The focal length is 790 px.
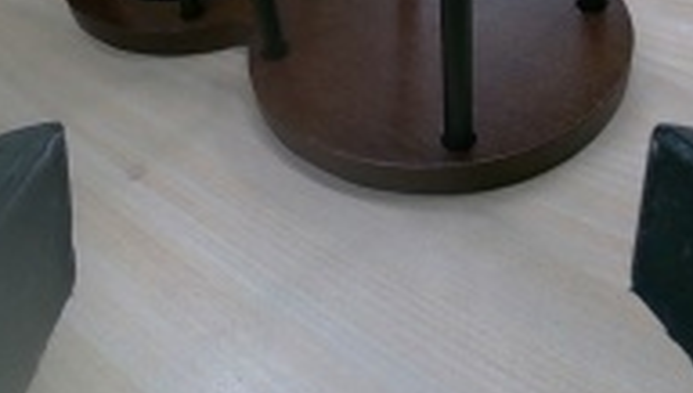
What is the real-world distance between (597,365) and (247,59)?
0.136m

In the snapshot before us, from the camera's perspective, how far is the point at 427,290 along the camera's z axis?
181 mm

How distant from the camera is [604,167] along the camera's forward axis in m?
0.198

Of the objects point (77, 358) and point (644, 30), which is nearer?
point (77, 358)

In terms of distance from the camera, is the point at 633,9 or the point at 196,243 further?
the point at 633,9

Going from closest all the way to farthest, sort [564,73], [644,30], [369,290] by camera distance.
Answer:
1. [369,290]
2. [564,73]
3. [644,30]

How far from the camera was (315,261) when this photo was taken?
0.189 meters

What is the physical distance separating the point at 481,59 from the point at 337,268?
7.1cm

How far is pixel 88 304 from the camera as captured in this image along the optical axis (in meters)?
0.188

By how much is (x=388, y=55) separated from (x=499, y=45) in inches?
1.20

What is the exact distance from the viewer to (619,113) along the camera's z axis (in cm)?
20.9

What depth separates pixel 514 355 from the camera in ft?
0.552

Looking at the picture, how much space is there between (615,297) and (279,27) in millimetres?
111

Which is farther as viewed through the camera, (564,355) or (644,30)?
(644,30)

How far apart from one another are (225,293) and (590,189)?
9.0cm

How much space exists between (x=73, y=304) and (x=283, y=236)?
53mm

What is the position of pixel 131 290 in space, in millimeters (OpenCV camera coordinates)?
(-52, 23, 190)

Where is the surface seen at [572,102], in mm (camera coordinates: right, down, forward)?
(55, -24, 198)

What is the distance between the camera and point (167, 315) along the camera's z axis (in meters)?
0.184

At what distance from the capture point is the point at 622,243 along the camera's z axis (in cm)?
18.4

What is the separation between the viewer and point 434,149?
0.637ft

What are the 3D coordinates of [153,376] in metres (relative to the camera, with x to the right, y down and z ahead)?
(-0.043, 0.039, 0.174)

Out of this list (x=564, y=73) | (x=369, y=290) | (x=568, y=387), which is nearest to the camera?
(x=568, y=387)
